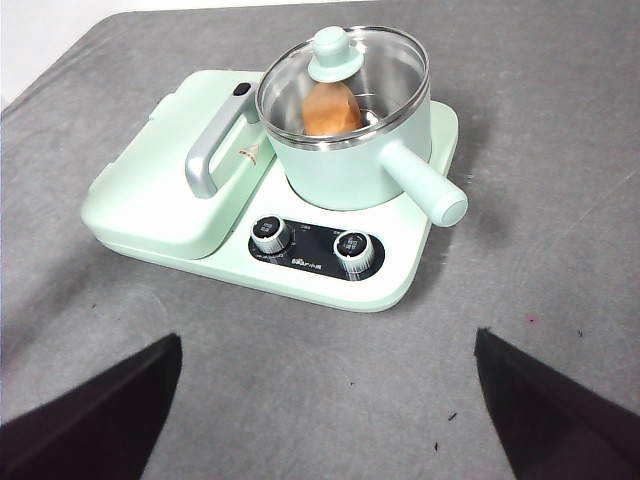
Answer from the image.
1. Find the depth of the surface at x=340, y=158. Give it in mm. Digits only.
376
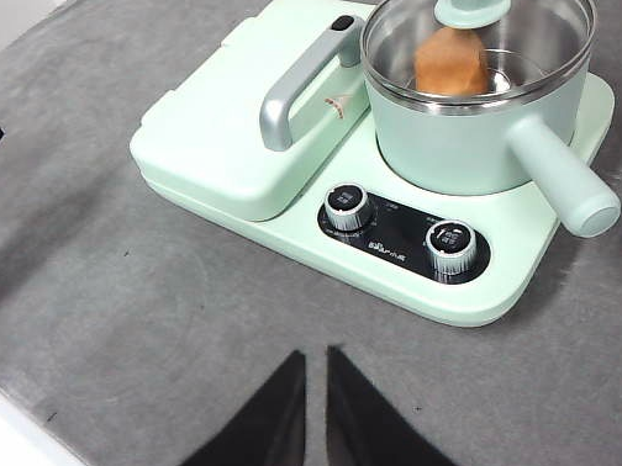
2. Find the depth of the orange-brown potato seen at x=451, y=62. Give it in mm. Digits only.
389
